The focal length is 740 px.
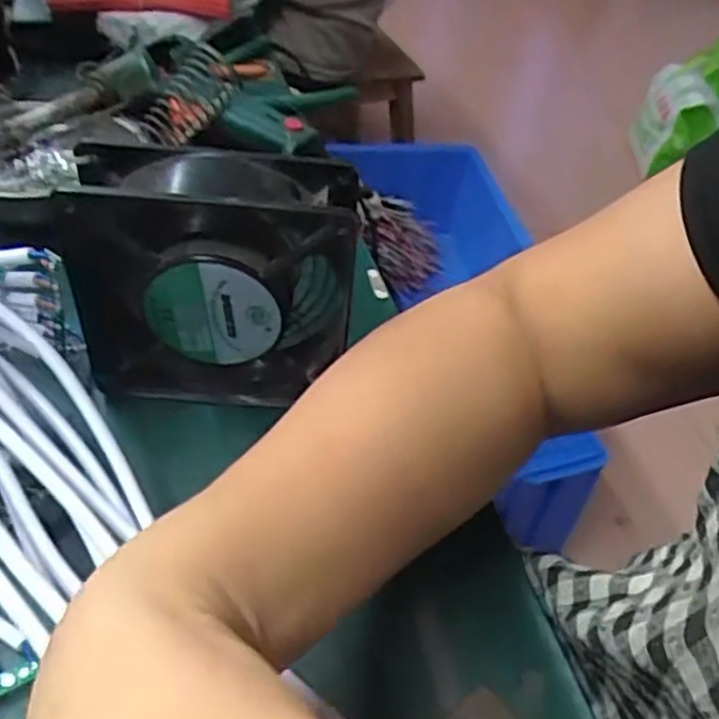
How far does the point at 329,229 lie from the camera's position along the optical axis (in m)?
0.290

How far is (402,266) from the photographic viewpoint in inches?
48.21

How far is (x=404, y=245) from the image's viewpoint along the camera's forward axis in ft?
4.068

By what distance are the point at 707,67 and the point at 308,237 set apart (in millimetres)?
2209

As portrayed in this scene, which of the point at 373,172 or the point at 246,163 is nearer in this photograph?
the point at 246,163

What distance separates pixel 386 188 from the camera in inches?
49.88

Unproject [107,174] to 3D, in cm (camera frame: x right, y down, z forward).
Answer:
(-10.7, -7.8, 31.3)

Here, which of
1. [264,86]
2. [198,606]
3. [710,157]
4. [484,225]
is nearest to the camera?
[198,606]

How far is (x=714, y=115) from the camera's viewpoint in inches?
85.45

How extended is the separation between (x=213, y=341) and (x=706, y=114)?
2.236m

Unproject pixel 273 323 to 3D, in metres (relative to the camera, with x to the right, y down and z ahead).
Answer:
(-0.038, -0.016, 0.324)

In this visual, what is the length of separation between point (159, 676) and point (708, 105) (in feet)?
7.910

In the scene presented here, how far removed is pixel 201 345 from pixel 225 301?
3.3cm

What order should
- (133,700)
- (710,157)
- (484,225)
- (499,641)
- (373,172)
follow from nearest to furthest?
(133,700) < (710,157) < (499,641) < (373,172) < (484,225)

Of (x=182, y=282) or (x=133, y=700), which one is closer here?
(x=133, y=700)

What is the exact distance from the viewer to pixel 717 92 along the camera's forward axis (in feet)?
7.041

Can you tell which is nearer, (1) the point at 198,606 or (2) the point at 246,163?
(1) the point at 198,606

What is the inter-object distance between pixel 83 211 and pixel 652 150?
2.155 meters

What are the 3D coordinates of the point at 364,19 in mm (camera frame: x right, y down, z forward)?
(8, -554, 1202)

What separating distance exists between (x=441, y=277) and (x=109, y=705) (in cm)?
122.0

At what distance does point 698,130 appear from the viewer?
2.177m

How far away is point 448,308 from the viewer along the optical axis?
0.975ft

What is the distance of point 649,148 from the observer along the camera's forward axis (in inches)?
85.32
